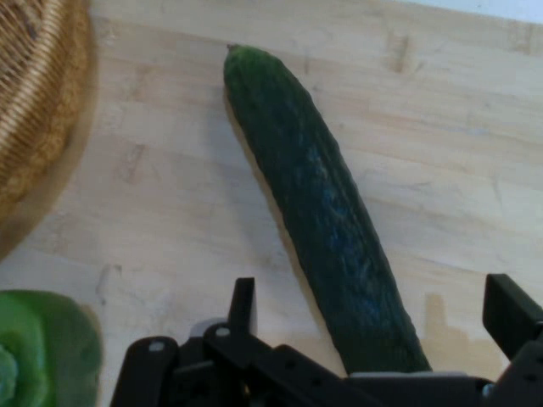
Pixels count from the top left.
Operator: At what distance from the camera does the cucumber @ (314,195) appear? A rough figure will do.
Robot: 0.24 m
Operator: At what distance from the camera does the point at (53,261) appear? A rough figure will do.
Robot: 0.29 m
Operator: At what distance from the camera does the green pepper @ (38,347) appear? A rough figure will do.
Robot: 0.20 m
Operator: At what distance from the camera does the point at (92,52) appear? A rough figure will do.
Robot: 0.32 m
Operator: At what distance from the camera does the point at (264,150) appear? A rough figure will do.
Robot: 0.25 m
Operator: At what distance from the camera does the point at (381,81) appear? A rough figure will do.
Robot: 0.29 m
